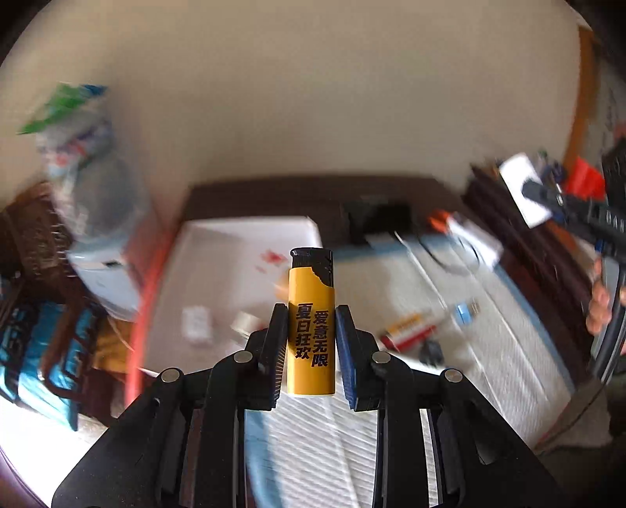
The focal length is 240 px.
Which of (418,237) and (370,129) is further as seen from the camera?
(370,129)

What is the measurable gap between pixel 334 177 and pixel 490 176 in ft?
2.140

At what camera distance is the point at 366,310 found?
35.5 cm

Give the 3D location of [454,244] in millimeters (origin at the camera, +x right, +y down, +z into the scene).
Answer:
(333, -25, 487)

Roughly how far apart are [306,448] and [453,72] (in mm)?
1024

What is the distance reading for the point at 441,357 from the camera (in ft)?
0.856

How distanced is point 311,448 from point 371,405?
218 millimetres

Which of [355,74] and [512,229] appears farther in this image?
[512,229]

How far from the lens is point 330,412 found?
242 millimetres

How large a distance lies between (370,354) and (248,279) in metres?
0.330

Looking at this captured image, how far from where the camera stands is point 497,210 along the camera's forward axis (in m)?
0.721

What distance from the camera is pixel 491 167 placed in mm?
813

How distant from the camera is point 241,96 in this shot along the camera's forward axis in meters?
0.536

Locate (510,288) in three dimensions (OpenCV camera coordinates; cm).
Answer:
(44.0, 7.4, 39.0)

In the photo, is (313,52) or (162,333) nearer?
(162,333)

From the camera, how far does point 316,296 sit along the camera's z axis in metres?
0.116

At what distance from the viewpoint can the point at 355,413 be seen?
240 mm

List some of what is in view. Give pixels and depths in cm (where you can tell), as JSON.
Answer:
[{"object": "white tray", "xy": [234, 273], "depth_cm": 39.6}, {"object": "yellow lighter", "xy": [310, 308], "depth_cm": 11.3}, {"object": "white quilted mat", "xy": [520, 351]}, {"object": "blue clip", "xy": [465, 312], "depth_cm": 33.7}, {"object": "water dispenser", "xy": [98, 242]}, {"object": "black plug", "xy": [432, 353], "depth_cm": 26.6}]
